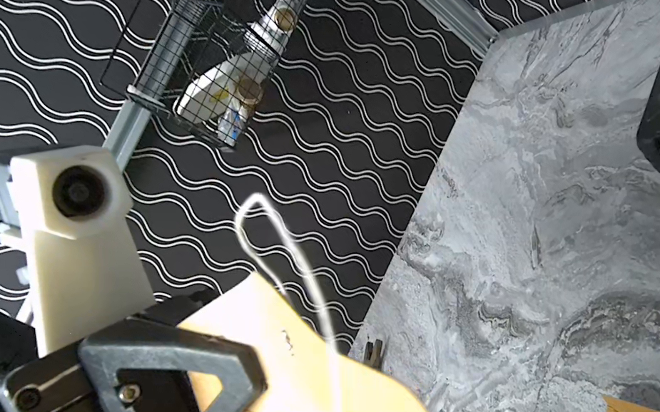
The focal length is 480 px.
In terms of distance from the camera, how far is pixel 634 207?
0.384 metres

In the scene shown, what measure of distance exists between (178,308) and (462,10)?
735 millimetres

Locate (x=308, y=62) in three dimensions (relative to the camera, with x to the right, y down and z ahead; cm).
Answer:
(-2.3, -19.7, 76.4)

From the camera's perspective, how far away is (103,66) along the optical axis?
0.678 meters

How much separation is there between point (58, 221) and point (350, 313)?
0.620 meters

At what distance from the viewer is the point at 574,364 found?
1.213 ft

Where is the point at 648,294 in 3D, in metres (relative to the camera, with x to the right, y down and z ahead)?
(0.255, 0.064, 0.338)

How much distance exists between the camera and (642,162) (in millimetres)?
400

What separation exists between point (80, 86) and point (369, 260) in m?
0.443

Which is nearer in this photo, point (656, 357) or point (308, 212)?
point (656, 357)

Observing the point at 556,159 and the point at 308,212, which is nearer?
the point at 556,159

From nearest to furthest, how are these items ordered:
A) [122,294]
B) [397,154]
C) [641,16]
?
1. [122,294]
2. [641,16]
3. [397,154]

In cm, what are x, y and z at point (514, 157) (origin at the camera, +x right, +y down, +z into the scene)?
(23.3, -5.7, 57.7)

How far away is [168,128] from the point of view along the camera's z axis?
27.86 inches

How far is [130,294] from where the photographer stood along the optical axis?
0.779ft

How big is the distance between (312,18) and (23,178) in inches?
23.65

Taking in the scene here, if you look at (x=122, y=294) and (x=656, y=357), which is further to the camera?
(x=656, y=357)

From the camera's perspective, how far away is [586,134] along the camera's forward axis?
482 mm

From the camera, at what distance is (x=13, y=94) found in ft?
2.147

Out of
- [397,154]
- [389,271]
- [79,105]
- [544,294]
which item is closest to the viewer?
[544,294]

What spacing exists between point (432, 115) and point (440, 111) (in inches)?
0.69

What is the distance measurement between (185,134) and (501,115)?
1.417 feet

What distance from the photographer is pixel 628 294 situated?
1.161 ft
